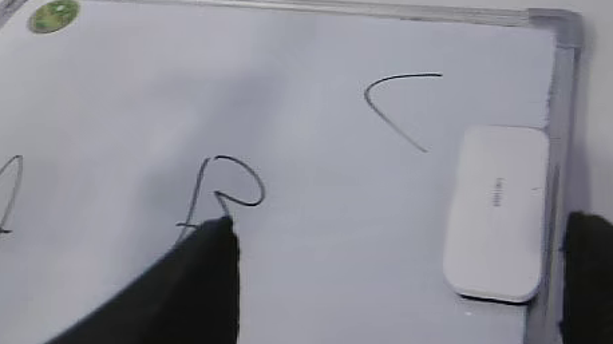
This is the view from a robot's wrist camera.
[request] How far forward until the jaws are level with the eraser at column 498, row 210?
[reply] around 0.266 m
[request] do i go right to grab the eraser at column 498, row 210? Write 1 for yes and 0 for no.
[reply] 1
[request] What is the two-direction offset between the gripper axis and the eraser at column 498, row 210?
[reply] right by 0.071 m, then down by 0.159 m
